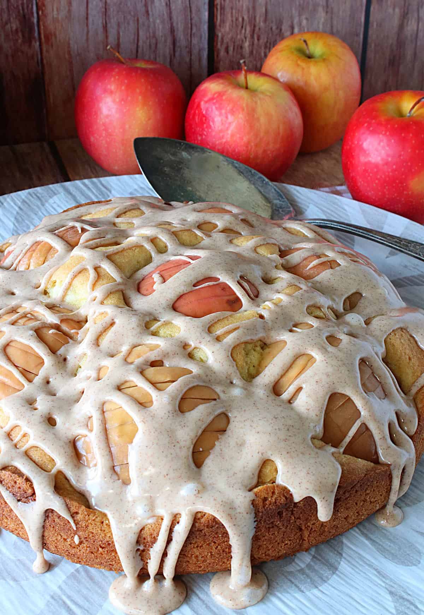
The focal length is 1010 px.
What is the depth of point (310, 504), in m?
0.435
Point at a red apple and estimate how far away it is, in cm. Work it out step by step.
Position in the image: (127, 109)
Opposite edges: (85, 148), (170, 69)
Apparent size = √((170 - 85)² + (148 - 69)²) = 116 px
True size ≈ 7.5 cm
Depth = focal length · true size / apparent size = 1010 · 7.5 / 116 = 65.3 cm
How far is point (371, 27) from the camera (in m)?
0.740
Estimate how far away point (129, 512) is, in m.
0.424
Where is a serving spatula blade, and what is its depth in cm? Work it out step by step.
Position in the image: (206, 177)
Opposite edges: (135, 151), (294, 211)
Apparent size = √((294 - 135)² + (211 - 151)²) = 170 px
True size ≈ 10.4 cm
Depth = focal length · true size / apparent size = 1010 · 10.4 / 170 = 61.8 cm
